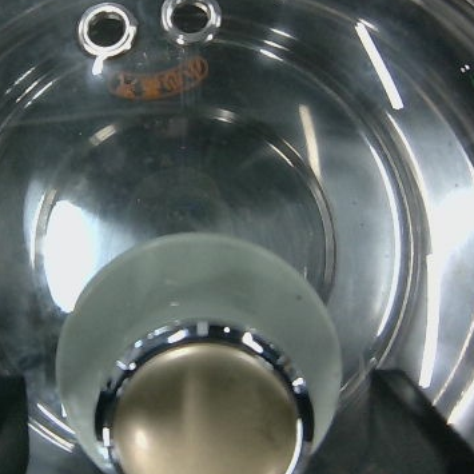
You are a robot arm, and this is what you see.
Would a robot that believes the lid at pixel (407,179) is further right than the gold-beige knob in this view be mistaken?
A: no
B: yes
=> A: no
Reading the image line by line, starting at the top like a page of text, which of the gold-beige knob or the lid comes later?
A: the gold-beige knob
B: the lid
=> A: the gold-beige knob
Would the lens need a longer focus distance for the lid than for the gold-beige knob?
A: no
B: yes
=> B: yes
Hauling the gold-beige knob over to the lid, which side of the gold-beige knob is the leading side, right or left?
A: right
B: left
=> A: right
